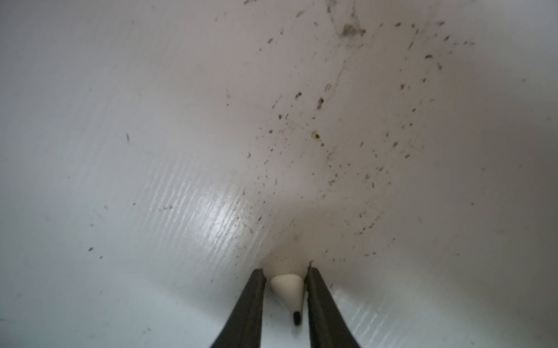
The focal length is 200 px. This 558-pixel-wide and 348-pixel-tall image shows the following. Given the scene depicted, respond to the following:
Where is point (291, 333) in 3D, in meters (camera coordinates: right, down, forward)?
(0.003, 0.080, 0.101)

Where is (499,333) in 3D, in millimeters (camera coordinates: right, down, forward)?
(107, 78, 98)

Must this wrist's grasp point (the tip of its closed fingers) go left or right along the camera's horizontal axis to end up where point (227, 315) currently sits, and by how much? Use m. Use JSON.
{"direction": "left", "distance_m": 0.029}

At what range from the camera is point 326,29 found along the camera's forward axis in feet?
0.28

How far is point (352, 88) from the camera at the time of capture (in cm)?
8.8

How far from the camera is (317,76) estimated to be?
0.09 metres

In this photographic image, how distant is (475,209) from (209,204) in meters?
0.12

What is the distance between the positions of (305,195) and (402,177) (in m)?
0.05

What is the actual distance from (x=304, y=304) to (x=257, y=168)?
0.07 meters

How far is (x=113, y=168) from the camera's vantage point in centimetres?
9.0

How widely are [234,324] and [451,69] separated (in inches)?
5.03

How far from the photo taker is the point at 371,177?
92 mm

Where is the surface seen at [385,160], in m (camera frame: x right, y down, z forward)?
(0.046, -0.004, 0.091)

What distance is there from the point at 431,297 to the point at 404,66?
0.10 metres

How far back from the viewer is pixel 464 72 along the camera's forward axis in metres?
0.09

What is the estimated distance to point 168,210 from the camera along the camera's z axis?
9.3cm

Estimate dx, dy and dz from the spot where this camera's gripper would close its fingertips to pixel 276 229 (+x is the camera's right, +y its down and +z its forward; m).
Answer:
(-0.003, -0.023, 0.001)

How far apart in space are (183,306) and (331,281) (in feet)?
0.25

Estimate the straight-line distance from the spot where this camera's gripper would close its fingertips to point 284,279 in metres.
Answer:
0.001

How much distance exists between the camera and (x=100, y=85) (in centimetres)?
8.7

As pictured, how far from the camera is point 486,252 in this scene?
0.310ft

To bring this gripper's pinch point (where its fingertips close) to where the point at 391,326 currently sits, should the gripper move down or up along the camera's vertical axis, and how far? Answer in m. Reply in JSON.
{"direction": "down", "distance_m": 0.025}
